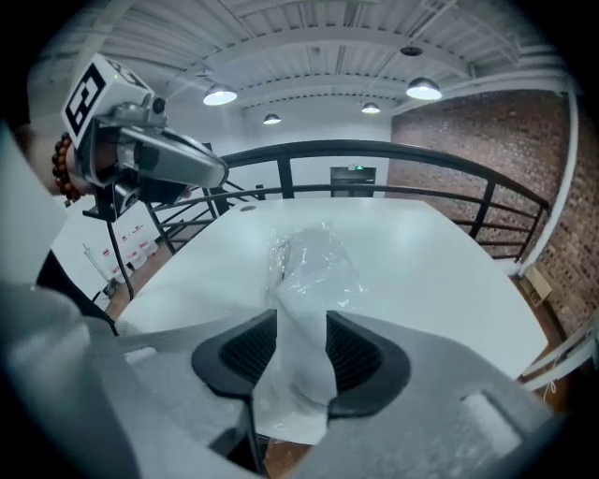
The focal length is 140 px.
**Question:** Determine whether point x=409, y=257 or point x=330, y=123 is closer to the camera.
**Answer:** Point x=409, y=257.

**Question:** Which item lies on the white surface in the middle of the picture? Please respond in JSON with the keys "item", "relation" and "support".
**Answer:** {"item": "clear plastic wrapping", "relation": "on", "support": "white table"}

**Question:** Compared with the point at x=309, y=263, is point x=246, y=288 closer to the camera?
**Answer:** Yes.

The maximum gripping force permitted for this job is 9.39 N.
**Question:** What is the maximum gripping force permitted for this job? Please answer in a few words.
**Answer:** 9.39 N

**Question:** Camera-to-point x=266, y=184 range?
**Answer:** 542 cm.

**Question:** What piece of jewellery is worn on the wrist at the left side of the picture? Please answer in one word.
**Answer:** Bracelet

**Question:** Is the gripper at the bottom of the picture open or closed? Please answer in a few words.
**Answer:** The gripper is open.

